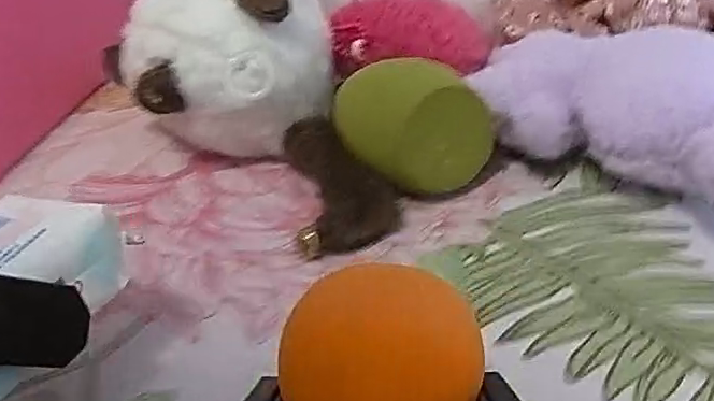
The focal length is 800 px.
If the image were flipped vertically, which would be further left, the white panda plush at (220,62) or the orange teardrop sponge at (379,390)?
The white panda plush
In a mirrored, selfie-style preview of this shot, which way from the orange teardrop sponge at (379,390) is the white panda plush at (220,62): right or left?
Right
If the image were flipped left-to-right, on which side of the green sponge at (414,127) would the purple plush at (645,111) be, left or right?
Left
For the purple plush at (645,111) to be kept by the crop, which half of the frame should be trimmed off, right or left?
Left
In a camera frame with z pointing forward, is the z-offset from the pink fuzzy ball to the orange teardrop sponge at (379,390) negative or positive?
Negative
